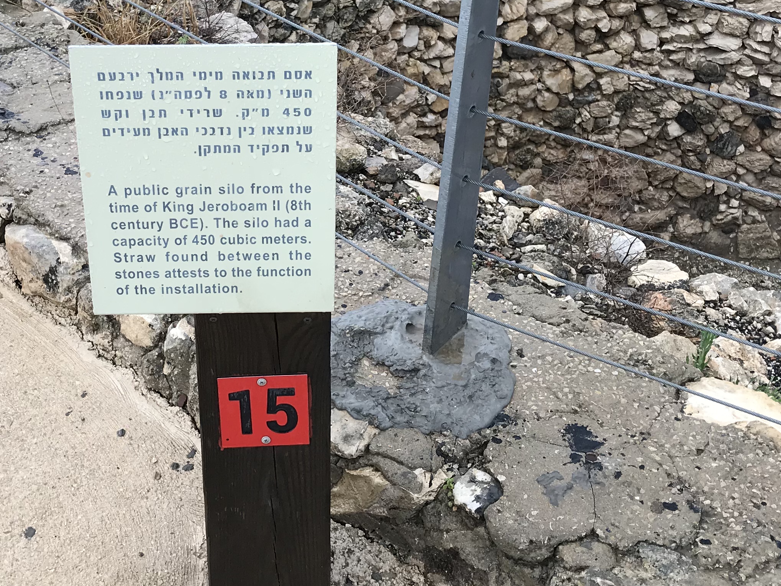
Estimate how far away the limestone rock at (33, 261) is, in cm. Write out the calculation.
Opposite edges: (35, 227), (36, 295)
Physical size ≈ 11.2 cm
Size in the image = √((36 - 35)² + (295 - 227)²) = 68 px
Focal length ≈ 1250 px
Depth = focal length × physical size / size in the image = 1250 × 11.2 / 68 = 205.9 cm
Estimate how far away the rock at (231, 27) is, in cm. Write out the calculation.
Opposite edges: (207, 34), (257, 34)
Physical size ≈ 10.8 cm
Size in the image = 257 - 207 = 50 px
Depth = focal length × physical size / size in the image = 1250 × 10.8 / 50 = 270.0 cm
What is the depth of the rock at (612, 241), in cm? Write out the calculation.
Opposite edges: (585, 236), (645, 255)
Physical size ≈ 10.5 cm
Size in the image = √((645 - 585)² + (255 - 236)²) = 63 px
Depth = focal length × physical size / size in the image = 1250 × 10.5 / 63 = 208.3 cm
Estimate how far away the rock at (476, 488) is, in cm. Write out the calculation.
Opposite edges: (457, 476), (492, 504)
Physical size ≈ 5.6 cm
Size in the image = √((492 - 457)² + (504 - 476)²) = 45 px
Depth = focal length × physical size / size in the image = 1250 × 5.6 / 45 = 155.6 cm
